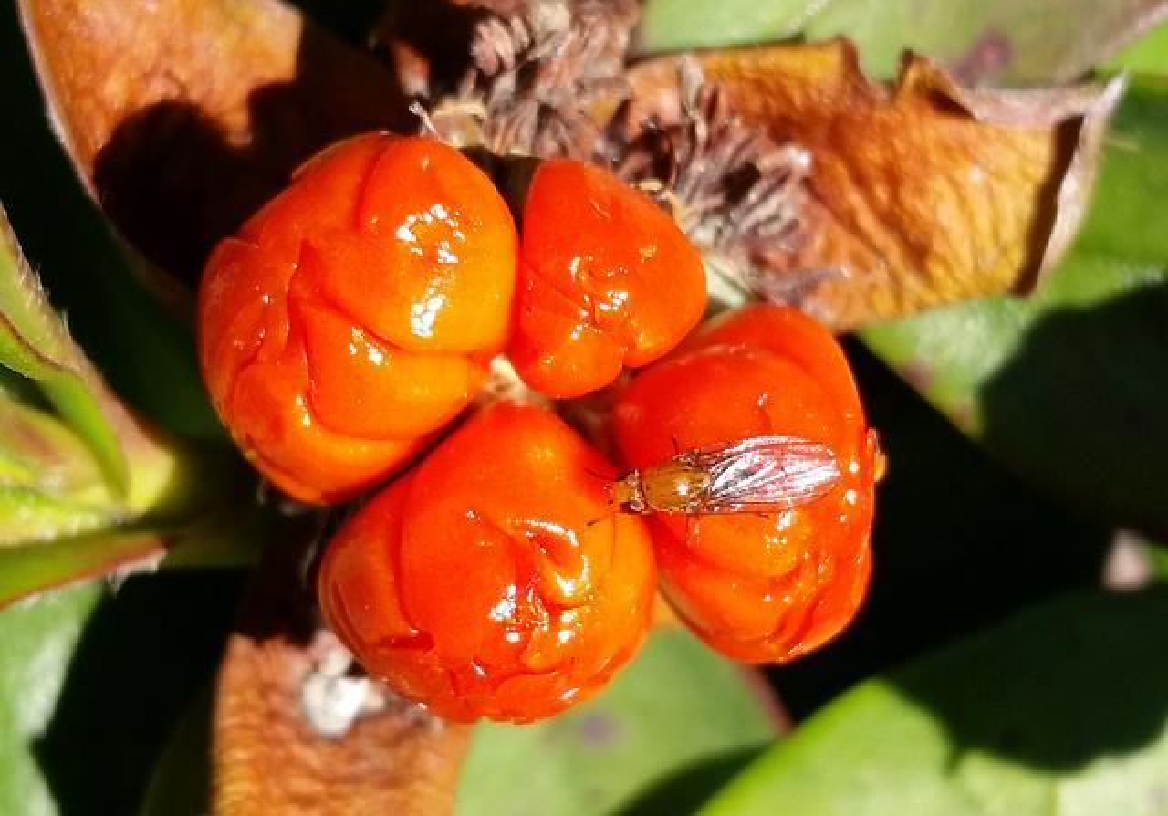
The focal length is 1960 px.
1. How wide does the orange berry cluster measure?
0.7 inches
2. What does the brown papery leaf at pixel (904, 176) measure across?
0.3 inches
3. How far from the camera would you say the glossy orange fruit at pixel (356, 313) is?
1.8 inches
